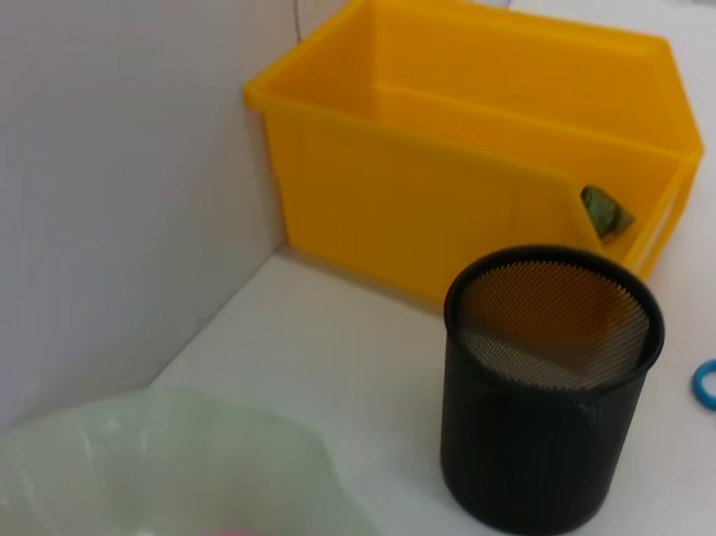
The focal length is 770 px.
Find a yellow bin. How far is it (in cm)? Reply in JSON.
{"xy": [454, 130], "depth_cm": 51.5}
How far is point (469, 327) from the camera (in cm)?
35.0
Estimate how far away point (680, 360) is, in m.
0.418
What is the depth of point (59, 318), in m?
0.364
